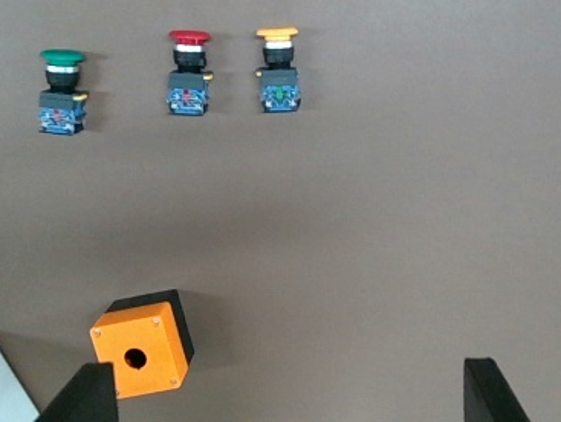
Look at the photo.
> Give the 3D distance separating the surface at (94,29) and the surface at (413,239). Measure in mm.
Close to 376 mm.
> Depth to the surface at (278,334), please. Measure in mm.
Its depth is about 644 mm.
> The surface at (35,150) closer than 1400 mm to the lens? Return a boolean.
true
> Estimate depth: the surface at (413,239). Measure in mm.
Somewhere near 601 mm.
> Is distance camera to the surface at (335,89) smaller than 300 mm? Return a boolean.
false
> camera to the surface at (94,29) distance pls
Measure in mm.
Around 570 mm.
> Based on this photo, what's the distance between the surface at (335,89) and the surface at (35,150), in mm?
I get 306 mm.
